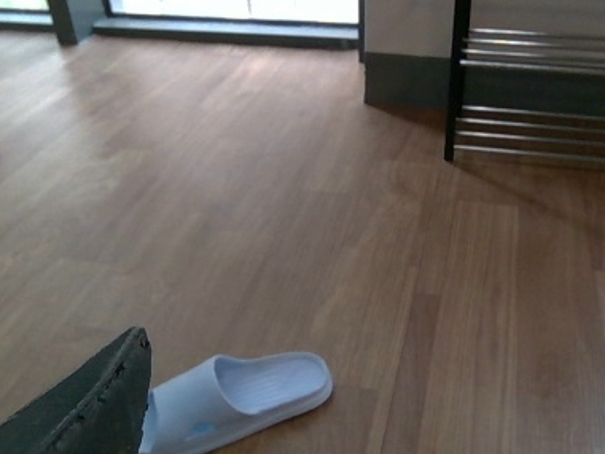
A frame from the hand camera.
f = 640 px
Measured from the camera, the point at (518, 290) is 87 centimeters away.
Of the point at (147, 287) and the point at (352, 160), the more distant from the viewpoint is the point at (352, 160).
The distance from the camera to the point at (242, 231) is 102 centimeters.
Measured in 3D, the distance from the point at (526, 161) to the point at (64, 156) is 89 centimeters.
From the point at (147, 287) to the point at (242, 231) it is 18 centimeters.
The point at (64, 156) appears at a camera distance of 125 centimeters.
